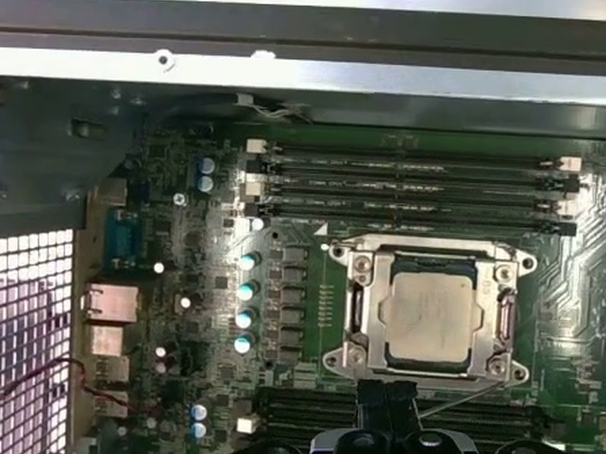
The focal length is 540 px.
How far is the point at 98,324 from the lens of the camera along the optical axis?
0.261m

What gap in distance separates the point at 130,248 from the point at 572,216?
0.220 meters

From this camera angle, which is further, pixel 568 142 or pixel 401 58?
pixel 568 142

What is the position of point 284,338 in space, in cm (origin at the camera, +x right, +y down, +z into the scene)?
(-0.9, 5.5, 27.1)

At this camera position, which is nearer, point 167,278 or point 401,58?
point 401,58

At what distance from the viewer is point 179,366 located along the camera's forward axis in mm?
276

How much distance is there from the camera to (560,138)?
0.824 feet

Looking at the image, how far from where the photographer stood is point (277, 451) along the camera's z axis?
112mm

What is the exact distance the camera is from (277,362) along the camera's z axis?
27.3 cm

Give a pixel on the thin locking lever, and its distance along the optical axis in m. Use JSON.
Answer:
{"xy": [456, 400], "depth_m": 0.267}

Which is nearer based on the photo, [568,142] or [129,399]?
[568,142]

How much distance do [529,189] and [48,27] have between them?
21.3 cm

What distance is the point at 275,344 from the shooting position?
27.8cm

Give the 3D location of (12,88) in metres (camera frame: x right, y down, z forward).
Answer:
(-0.081, -0.039, 0.155)

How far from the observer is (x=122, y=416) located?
27.7cm

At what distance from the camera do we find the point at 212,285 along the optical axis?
0.281 metres

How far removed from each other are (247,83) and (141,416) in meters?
0.222

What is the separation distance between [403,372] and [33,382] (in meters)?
0.162
